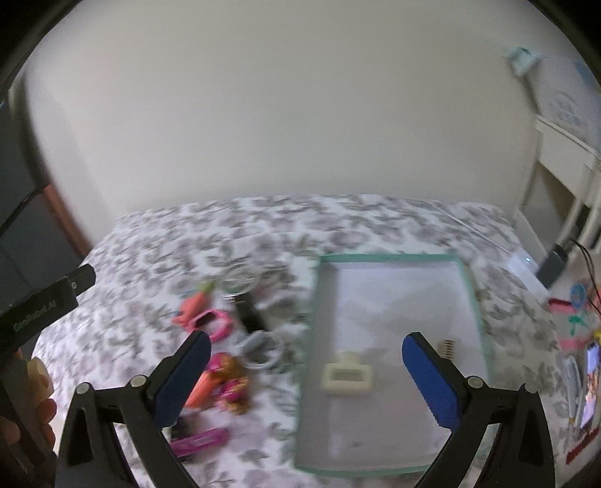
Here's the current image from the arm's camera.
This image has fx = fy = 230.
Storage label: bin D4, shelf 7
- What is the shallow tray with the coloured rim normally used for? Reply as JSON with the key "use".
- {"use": "holding or carrying small items"}
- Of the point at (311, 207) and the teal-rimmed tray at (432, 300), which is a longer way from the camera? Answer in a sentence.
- It's the point at (311, 207).
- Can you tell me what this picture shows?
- A black two-fingered gripper reaches over a floral-patterned surface with a white tray edged in teal and a group of small colourful items to its left.
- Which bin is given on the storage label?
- Bin D4
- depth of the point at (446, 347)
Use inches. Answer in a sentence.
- I'd estimate 9.0 in.
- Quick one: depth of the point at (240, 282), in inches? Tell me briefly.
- Somewhere near 13.3 in.
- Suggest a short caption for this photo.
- Gripper over a cluttered floral tabletop
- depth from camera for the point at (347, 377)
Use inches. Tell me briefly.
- 8.9 in, roughly.
